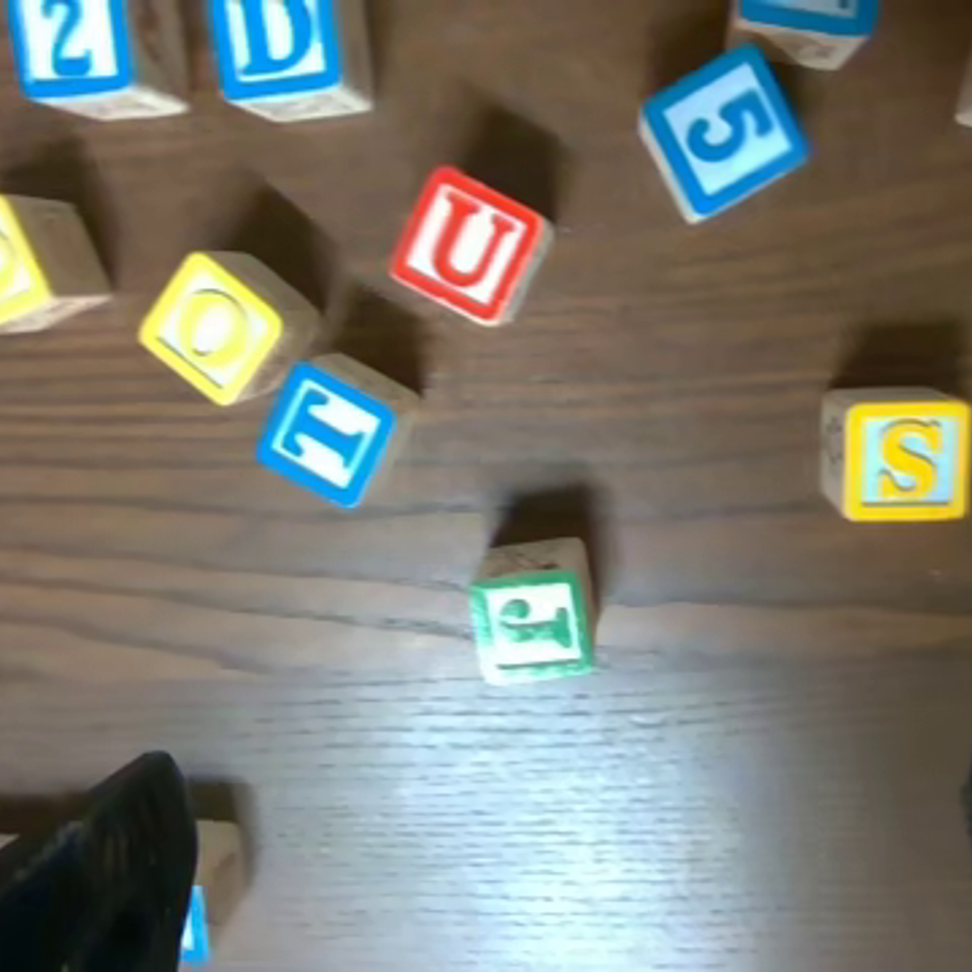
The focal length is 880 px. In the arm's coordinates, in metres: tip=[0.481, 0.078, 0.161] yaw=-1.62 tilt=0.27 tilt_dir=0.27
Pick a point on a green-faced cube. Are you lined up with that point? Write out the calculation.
Green-faced cube: pixel (533, 592)
Spot straight below the gripper: (601, 503)
Gap right in the image ≈ -0.017 m
Gap up in the image ≈ -0.020 m
Image right, in the arm's axes = (cos(yaw), sin(yaw)) = (cos(-1.62), sin(-1.62)) = (-0.049, -0.999)
Image up, in the arm's axes = (-sin(yaw), cos(yaw)) = (0.999, -0.049)
Move = gap right × image right + gap up × image up = -0.017 × (-0.049, -0.999) + (-0.020) × (0.999, -0.049) = (-0.019, 0.018) m
Target = tip + move = (0.481, 0.078) + (-0.019, 0.018) = (0.462, 0.096) m
Length of the move = √((-0.019)² + 0.018²) = 0.026 m
Lined up (within 0.02 m)? 0.026 ≥ 0.02, so no
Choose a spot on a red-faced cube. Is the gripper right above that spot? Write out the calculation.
Red-faced cube: pixel (479, 238)
Spot straight below the gripper: (601, 503)
Gap right in the image ≈ -0.031 m
Gap up in the image ≈ 0.073 m
Image right, in the arm's axes = (cos(yaw), sin(yaw)) = (cos(-1.62), sin(-1.62)) = (-0.049, -0.999)
Image up, in the arm's axes = (-sin(yaw), cos(yaw)) = (0.999, -0.049)
Move = gap right × image right + gap up × image up = -0.031 × (-0.049, -0.999) + 0.073 × (0.999, -0.049) = (0.074, 0.027) m
Target = tip + move = (0.481, 0.078) + (0.074, 0.027) = (0.555, 0.105) m
Length of the move = √(0.074² + 0.027²) = 0.079 m
Lined up (within 0.02 m)? 0.079 ≥ 0.02, so no
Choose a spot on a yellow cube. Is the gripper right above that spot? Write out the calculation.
Yellow cube: pixel (9, 260)
Spot straight below the gripper: (601, 503)
Gap right in the image ≈ -0.156 m
Gap up in the image ≈ 0.067 m
Image right, in the arm's axes = (cos(yaw), sin(yaw)) = (cos(-1.62), sin(-1.62)) = (-0.049, -0.999)
Image up, in the arm's axes = (-sin(yaw), cos(yaw)) = (0.999, -0.049)
Move = gap right × image right + gap up × image up = -0.156 × (-0.049, -0.999) + 0.067 × (0.999, -0.049) = (0.075, 0.153) m
Target = tip + move = (0.481, 0.078) + (0.075, 0.153) = (0.556, 0.231) m
Length of the move = √(0.075² + 0.153²) = 0.170 m
Lined up (within 0.02 m)? 0.170 ≥ 0.02, so no
